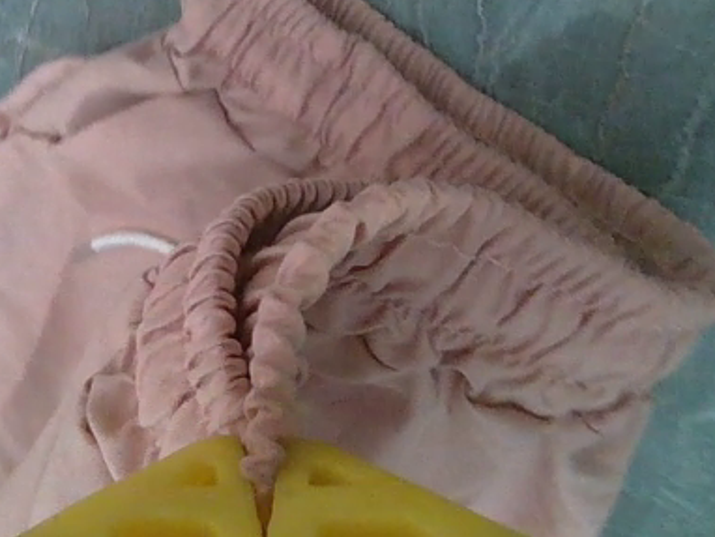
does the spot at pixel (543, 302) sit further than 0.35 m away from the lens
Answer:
No.
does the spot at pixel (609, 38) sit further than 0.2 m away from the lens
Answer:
No.
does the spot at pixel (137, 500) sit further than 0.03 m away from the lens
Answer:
Yes.
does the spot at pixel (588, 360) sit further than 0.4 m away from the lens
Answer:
No.
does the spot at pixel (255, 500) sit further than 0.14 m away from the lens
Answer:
No.
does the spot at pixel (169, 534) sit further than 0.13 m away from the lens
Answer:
No.
